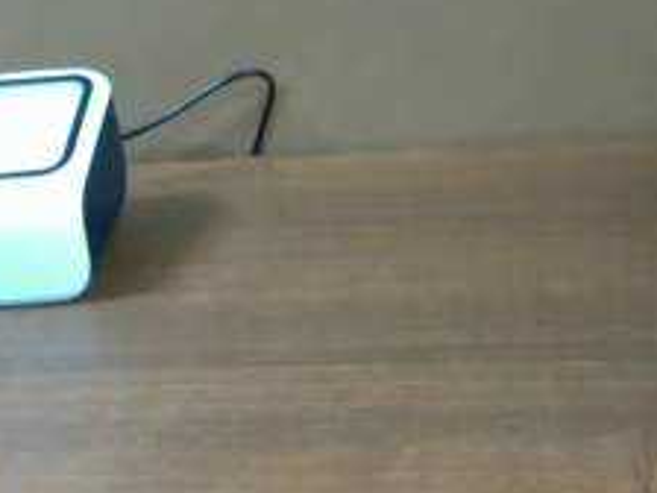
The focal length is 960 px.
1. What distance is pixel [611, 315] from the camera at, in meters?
0.436 meters
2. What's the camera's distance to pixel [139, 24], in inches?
24.3 inches
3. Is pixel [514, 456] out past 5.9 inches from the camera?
yes
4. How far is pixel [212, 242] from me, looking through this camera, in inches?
21.6 inches
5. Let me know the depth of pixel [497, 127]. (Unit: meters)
0.623 meters
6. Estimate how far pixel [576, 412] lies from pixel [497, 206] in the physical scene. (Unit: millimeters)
183 millimeters
